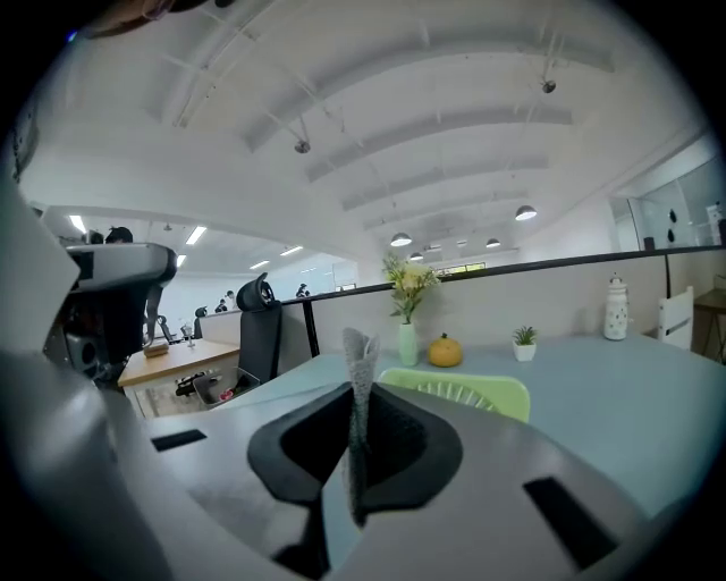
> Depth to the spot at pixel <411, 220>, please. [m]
The spot at pixel <411, 220> sits about 5.088 m away.
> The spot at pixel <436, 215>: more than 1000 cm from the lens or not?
no
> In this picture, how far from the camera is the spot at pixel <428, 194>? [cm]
396.6 cm, roughly.
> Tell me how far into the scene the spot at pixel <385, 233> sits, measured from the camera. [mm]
It's 5784 mm away.
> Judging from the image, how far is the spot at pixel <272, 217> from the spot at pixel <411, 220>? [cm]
That's roughly 417.3 cm.
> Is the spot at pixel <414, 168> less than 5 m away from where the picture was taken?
yes
